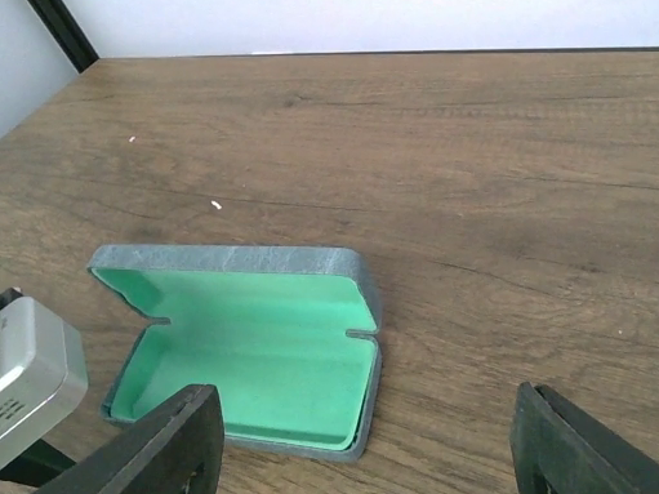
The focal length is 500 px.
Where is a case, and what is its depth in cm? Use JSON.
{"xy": [274, 324], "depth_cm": 30.4}
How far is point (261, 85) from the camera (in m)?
0.552
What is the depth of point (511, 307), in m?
0.295
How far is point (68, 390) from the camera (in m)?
0.154
